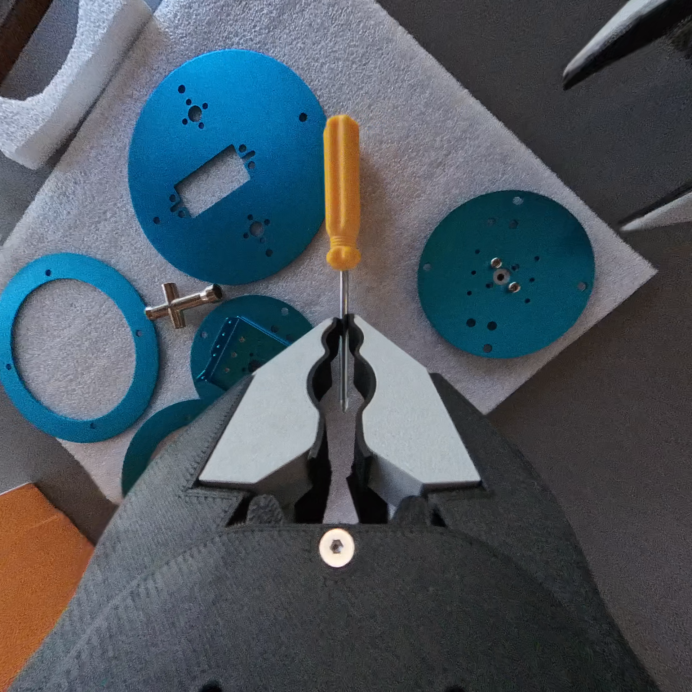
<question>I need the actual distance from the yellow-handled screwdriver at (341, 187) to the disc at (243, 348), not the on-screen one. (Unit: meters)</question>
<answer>A string stretched from the yellow-handled screwdriver at (341, 187) to the disc at (243, 348) would measure 0.097 meters.</answer>
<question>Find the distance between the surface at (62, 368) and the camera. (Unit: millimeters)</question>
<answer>The surface at (62, 368) sits 187 millimeters from the camera.</answer>
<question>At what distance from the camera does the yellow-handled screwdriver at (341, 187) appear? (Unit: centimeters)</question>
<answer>The distance from the camera to the yellow-handled screwdriver at (341, 187) is 13.5 centimeters.</answer>
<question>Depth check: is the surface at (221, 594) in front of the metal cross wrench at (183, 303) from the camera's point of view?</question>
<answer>yes</answer>
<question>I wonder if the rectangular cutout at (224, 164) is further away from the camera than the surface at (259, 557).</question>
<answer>yes</answer>
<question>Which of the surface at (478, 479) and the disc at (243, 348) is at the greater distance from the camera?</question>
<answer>Out of the surface at (478, 479) and the disc at (243, 348), the one further from the camera is the disc at (243, 348).</answer>
